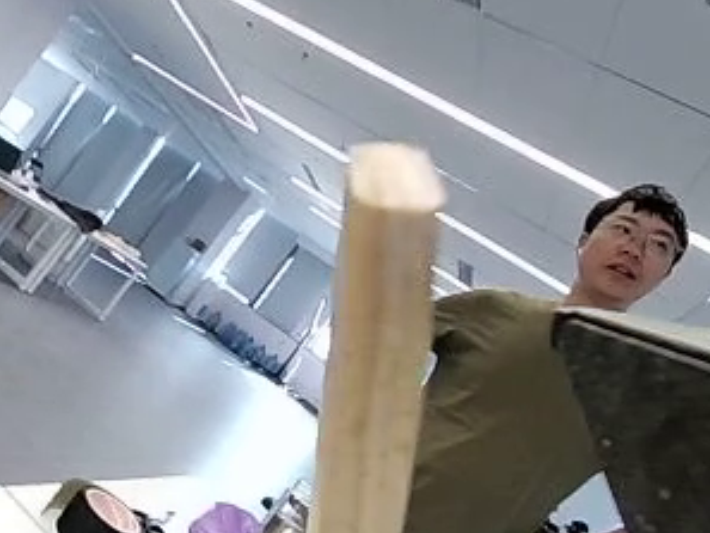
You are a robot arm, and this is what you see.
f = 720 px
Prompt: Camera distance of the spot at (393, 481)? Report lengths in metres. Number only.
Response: 0.116

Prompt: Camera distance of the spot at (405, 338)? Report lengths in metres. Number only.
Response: 0.104

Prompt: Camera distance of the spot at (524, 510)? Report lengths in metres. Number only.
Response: 1.304

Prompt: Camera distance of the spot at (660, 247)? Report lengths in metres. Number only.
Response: 1.461

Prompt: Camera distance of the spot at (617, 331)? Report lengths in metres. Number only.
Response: 0.086

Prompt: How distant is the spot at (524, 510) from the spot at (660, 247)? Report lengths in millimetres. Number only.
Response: 562

